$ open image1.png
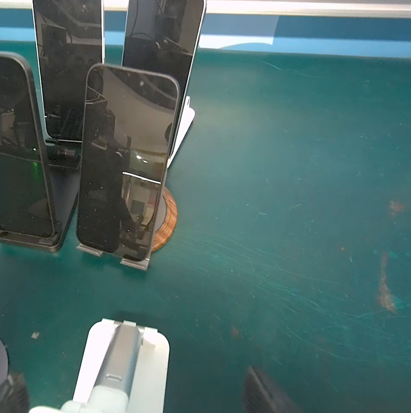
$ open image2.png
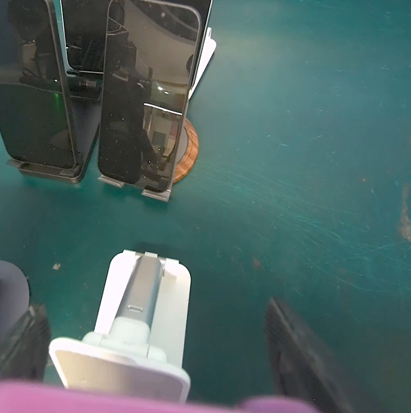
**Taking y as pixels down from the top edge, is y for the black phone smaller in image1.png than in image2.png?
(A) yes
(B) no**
(B)

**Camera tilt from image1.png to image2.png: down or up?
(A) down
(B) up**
(A)

